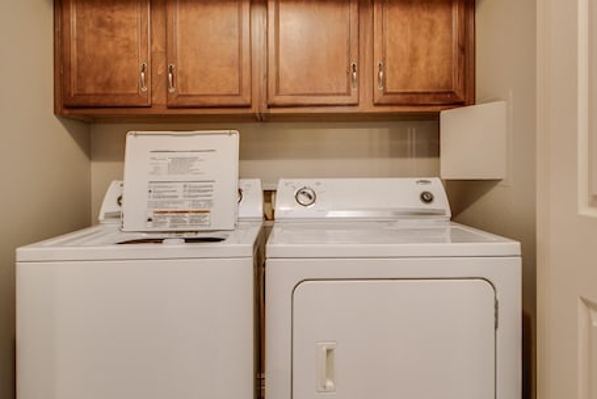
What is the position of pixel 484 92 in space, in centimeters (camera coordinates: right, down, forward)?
(78, -45, 186)

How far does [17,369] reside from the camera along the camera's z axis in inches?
50.6

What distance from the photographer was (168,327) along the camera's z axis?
1296 mm

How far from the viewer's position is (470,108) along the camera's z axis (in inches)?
73.4

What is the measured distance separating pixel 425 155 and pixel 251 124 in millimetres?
897

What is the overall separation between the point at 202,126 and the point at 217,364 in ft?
4.32

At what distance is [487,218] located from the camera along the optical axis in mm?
1853

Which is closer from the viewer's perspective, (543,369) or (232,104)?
(543,369)

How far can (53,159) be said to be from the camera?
1.86 m

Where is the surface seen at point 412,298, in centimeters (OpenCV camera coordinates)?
(33, 29, 130)

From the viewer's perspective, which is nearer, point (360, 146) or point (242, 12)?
point (242, 12)

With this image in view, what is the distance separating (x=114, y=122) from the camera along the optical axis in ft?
7.34

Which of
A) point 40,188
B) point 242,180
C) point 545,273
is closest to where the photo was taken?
point 545,273

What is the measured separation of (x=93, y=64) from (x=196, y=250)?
109 centimetres

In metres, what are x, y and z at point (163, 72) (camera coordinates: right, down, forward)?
(-0.58, -0.54, 1.92)

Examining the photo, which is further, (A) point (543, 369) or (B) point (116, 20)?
(B) point (116, 20)

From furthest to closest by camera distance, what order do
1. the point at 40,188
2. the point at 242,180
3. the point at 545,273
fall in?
the point at 242,180, the point at 40,188, the point at 545,273

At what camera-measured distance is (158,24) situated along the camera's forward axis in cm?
190

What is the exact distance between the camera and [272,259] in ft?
4.26

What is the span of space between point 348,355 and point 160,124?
5.05ft

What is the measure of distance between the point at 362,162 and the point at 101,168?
4.30ft

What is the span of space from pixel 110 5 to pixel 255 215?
3.52 ft

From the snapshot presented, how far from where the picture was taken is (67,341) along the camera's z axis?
129cm
